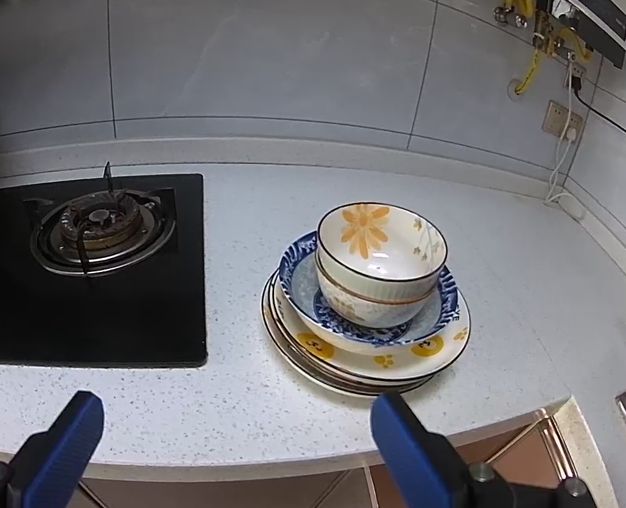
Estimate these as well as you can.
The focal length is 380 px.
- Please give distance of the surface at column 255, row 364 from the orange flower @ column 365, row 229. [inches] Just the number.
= 6.5
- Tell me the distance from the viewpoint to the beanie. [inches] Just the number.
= Not visible
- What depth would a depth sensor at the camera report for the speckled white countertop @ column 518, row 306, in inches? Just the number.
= 18.8
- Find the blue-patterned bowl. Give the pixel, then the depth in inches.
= column 305, row 294, 13.9 in
